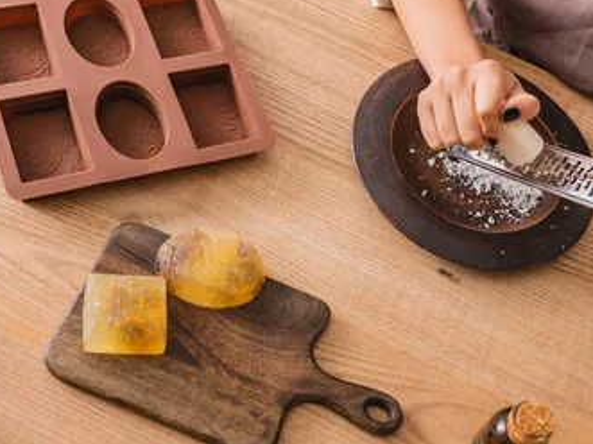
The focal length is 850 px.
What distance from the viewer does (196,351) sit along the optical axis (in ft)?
2.83

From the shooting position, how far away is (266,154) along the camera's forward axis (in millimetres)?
998

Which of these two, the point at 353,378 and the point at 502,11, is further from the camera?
the point at 502,11

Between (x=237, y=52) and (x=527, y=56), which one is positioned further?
(x=527, y=56)

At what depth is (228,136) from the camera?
1.00 metres

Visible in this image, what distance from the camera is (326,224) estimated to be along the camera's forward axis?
38.1 inches

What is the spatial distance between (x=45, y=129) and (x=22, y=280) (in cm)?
18

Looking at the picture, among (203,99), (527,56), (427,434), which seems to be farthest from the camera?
(527,56)

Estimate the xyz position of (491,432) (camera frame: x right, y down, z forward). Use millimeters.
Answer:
(191, 206, 826)

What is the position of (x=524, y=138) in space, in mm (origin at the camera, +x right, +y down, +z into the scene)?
(261, -95, 967)

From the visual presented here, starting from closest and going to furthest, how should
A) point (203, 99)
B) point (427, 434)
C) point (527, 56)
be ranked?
point (427, 434), point (203, 99), point (527, 56)

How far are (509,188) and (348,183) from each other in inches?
7.7

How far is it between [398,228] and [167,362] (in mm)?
303

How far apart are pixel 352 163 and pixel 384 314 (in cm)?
19

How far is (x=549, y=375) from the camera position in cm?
93

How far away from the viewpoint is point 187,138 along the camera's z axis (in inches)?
37.6

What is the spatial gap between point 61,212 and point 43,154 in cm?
7

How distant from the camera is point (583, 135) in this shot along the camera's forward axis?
1100mm

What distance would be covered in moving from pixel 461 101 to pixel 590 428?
388mm

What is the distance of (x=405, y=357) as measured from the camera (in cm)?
91

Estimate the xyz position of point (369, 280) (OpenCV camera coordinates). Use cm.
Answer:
(8, 6, 94)

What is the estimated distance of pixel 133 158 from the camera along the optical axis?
3.14 ft

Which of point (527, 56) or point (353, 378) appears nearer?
point (353, 378)
